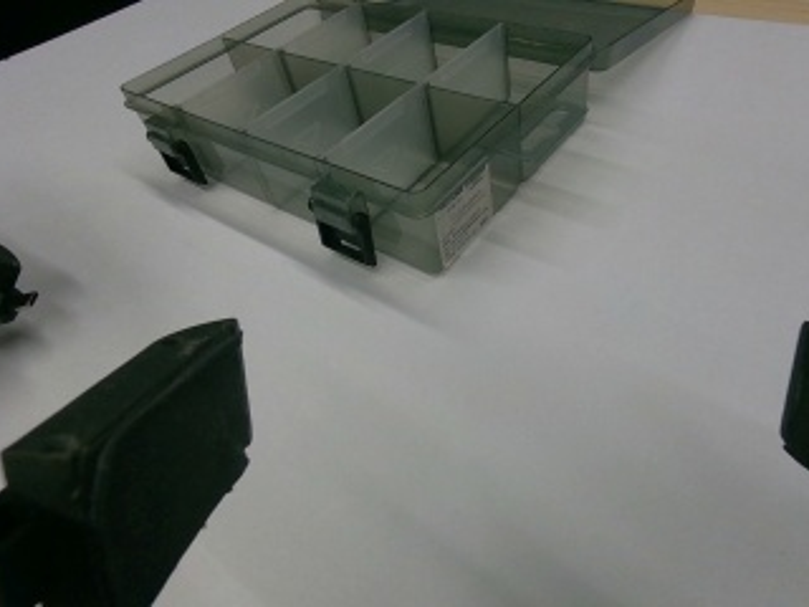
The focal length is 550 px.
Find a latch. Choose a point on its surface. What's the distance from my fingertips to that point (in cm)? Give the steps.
Where the fingertips would meet: pixel (507, 334), depth ≈ 11.2 cm
Latch: pixel (337, 206), depth ≈ 20.2 cm
Forward = object depth - fingertip depth = 20.2 - 11.2 = 9.0 cm
Right of the fingertips ≈ -5.5 cm
Down from the fingertips ≈ -4.2 cm
Straight-line distance = √(forward² + right² + down²) = √(9.0² + (-5.5)² + (-4.2)²) = 11.4 cm
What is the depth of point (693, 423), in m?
0.162
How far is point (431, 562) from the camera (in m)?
0.146
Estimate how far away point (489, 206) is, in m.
0.223
